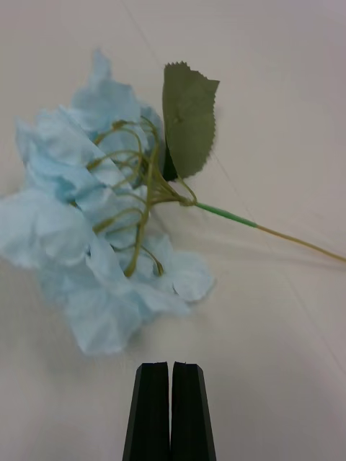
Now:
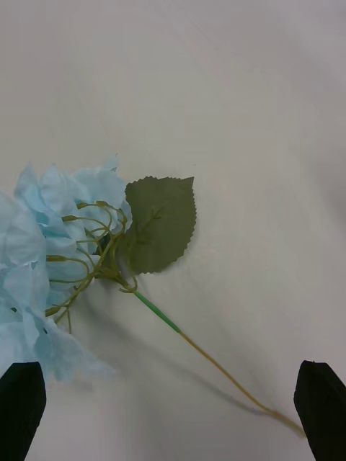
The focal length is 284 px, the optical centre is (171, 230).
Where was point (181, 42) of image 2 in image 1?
[160, 65]
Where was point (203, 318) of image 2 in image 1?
out of view
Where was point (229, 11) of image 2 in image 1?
[240, 14]
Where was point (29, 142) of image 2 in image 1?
out of view
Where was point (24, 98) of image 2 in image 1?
out of view
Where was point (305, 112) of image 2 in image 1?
out of view
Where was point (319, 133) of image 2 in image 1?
out of view
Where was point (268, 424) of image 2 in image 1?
out of view
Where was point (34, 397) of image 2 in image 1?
on the gripper
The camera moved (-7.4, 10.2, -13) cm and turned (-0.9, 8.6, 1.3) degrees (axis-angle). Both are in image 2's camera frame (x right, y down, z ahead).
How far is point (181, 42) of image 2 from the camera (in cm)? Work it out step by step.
Match in image 1: (160, 65)
Lens distortion: small
Without the rotation = (160, 65) rotated by (0.9, -8.6, -1.3) degrees = (112, 57)
Parallax in x = 112 - 181 = -69 px
Pixels from centre = 112 - 171 = -59 px
Depth = (focal length · move right - pixels from centre · move ahead) / parallax = (284 · (-7.4) - (-59) · (-13)) / (-69) = (-2101.6 - 767) / (-69) = -2868.6 / (-69) = 41.6 cm
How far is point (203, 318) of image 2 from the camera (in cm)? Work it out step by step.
Match in image 1: out of view, so can't triangulate
Depth ≈ 26.5 cm
